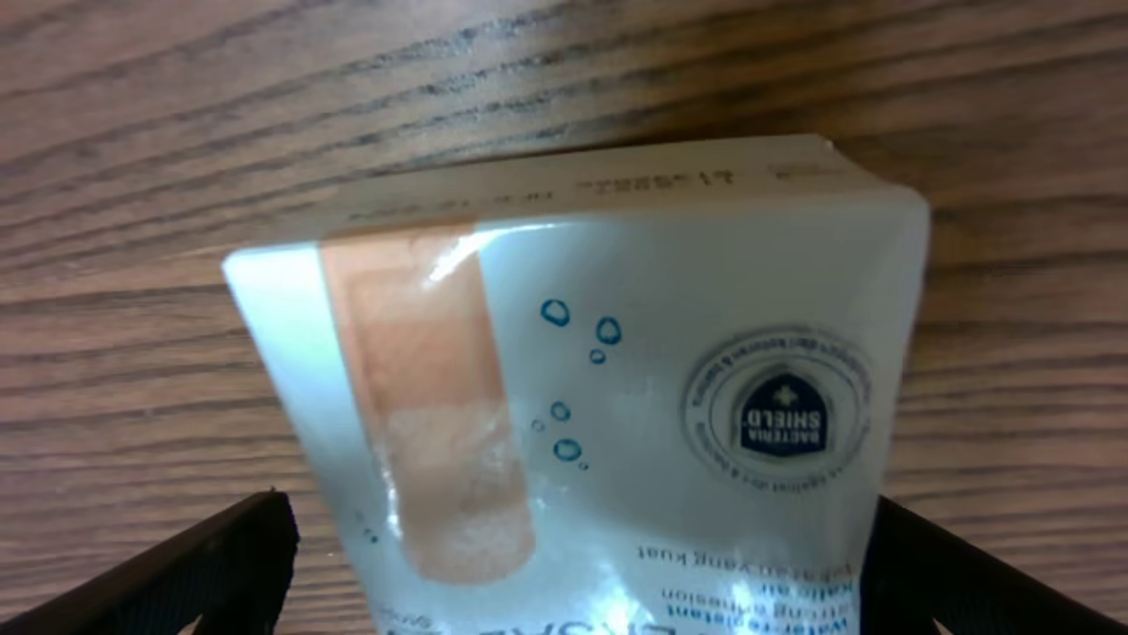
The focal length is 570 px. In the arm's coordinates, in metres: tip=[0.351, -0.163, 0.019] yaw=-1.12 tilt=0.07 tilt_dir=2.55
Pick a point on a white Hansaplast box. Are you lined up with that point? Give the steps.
White Hansaplast box: pixel (582, 337)
Where the gripper would land: (557, 525)
Error right in the picture ≈ 0.003 m
Error up in the picture ≈ 0.042 m
Picture right, in the arm's axes = (cos(yaw), sin(yaw)) = (cos(-1.12), sin(-1.12)) = (0.436, -0.900)
Picture up, in the arm's axes = (-sin(yaw), cos(yaw)) = (0.900, 0.436)
Move = error right × picture right + error up × picture up = 0.003 × (0.436, -0.900) + 0.042 × (0.900, 0.436) = (0.039, 0.016) m
Target = tip + move = (0.351, -0.163) + (0.039, 0.016) = (0.390, -0.147) m
Length of the move = √(0.039² + 0.016²) = 0.042 m
Lined up (within 0.02 m)? 0.042 ≥ 0.02, so no
